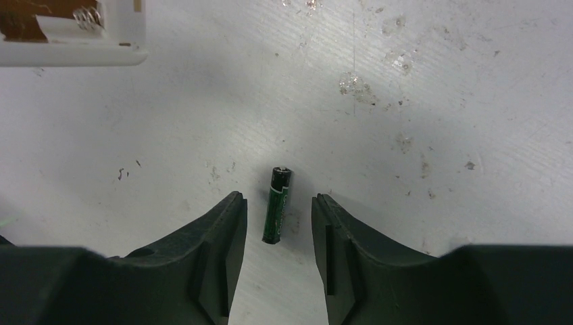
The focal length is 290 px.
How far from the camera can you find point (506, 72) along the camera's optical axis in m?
0.129

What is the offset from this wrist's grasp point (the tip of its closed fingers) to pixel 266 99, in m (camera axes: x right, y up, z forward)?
(-0.006, 0.051, 0.007)

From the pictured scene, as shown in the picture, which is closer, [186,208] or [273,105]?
[273,105]

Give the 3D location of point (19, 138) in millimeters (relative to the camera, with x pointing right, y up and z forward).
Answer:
(-183, 16, 201)

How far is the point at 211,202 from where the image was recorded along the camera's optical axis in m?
0.177

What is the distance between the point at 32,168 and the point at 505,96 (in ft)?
0.951

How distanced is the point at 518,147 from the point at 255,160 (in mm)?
129

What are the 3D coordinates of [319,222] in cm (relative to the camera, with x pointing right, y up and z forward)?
(1.7, -3.0, 14.6)

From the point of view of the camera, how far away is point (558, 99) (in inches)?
5.00

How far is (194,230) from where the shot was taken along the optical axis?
0.094 m

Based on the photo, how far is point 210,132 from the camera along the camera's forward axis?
16.7 centimetres

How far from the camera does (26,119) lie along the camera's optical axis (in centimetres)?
19.6

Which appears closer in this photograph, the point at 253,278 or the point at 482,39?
the point at 482,39

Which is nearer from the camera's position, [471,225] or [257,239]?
[471,225]

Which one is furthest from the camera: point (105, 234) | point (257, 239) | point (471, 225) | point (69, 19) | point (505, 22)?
point (105, 234)

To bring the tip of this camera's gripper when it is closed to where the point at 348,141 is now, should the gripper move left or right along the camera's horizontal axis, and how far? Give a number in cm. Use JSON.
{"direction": "right", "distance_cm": 3.6}

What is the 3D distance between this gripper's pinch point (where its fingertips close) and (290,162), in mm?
22

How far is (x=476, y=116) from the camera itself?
0.445 feet

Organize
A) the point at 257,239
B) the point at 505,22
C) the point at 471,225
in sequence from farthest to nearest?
the point at 257,239 → the point at 471,225 → the point at 505,22

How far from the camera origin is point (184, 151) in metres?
0.174

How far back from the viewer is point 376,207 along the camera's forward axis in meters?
0.155

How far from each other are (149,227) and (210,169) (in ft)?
0.204

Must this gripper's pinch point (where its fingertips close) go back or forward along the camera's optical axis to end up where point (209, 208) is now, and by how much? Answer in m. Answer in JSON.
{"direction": "forward", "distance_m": 0.029}

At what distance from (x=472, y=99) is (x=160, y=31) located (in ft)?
0.537

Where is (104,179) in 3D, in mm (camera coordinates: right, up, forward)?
(-119, -11, 192)

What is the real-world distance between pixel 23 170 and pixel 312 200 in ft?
0.680

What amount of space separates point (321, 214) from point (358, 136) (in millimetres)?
45
